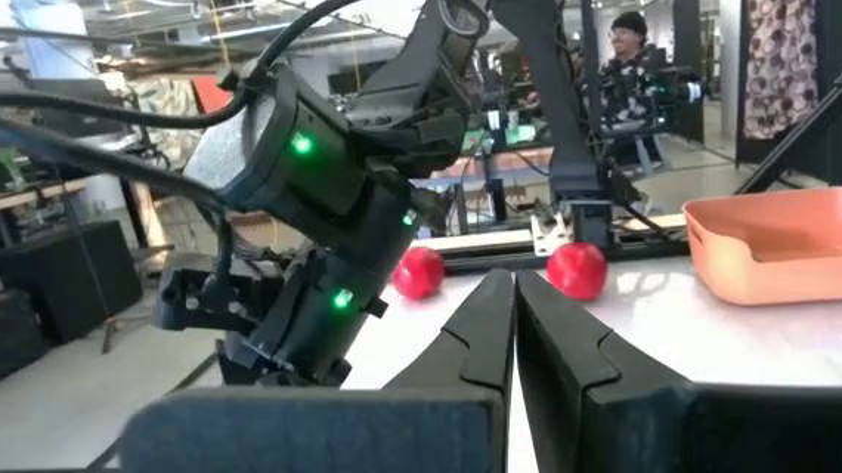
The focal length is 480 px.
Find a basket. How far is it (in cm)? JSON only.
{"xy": [816, 244], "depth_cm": 54.7}
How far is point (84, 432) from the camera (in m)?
1.839
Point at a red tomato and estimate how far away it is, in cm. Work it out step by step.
Location: (576, 260)
Opposite edges: (548, 271), (606, 271)
Apparent size = 606 - 548 = 58 px
Physical size ≈ 6.3 cm
Depth = focal length · physical size / apparent size = 480 · 6.3 / 58 = 52.1 cm
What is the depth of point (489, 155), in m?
1.657
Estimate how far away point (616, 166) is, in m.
0.606
